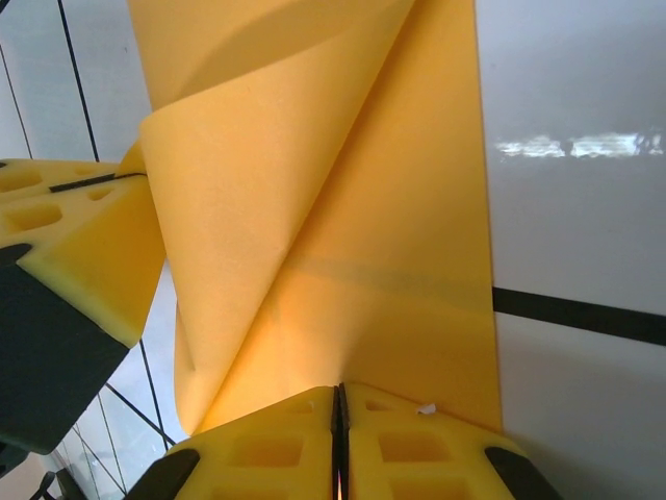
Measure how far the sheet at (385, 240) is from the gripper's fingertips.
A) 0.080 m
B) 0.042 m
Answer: B
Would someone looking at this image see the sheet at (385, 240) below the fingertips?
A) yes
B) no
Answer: B
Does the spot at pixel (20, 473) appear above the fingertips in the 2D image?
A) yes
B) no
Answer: B
